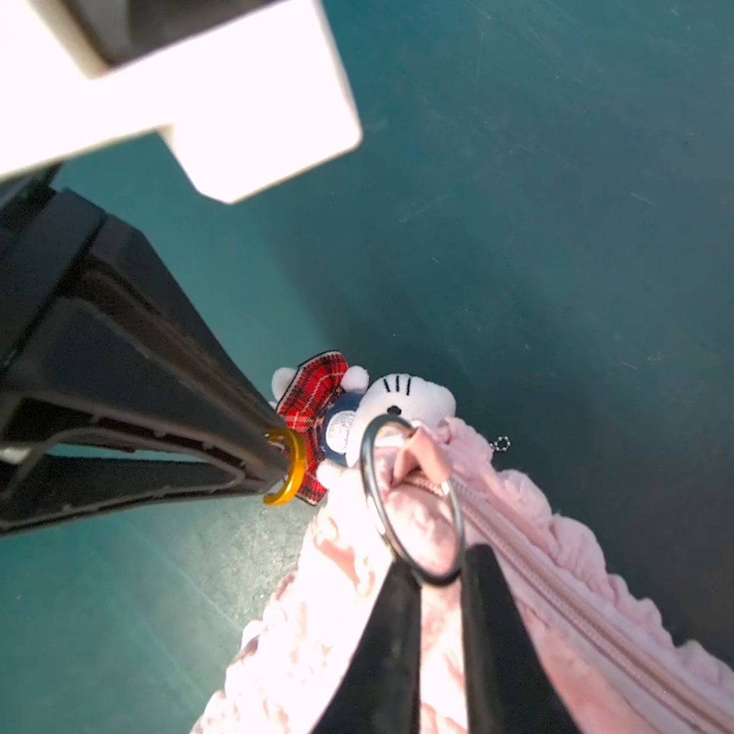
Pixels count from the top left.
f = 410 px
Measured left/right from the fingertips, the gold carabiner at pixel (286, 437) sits 0.05 m to the left.
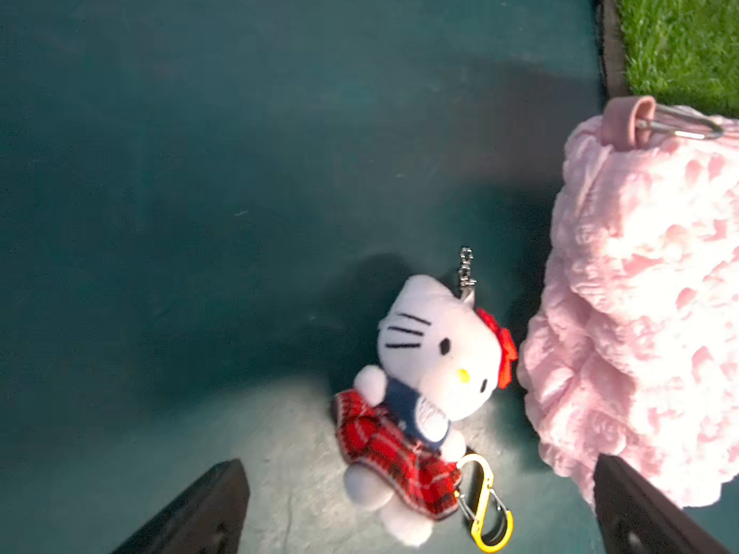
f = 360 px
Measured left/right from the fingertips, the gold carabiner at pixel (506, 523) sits 0.04 m to the right.
